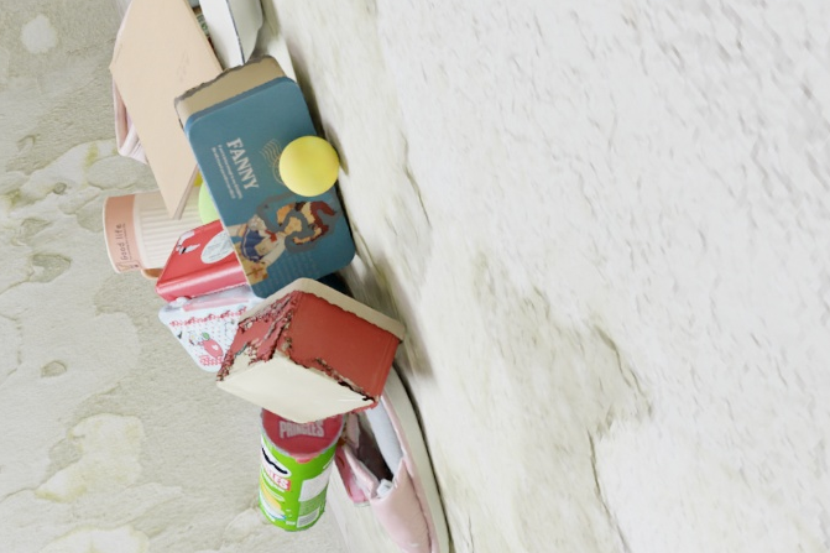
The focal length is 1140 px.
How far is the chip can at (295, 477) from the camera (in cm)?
105.3
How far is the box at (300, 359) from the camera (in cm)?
81.9
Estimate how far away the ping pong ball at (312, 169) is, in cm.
76.2
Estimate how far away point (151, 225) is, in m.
1.185
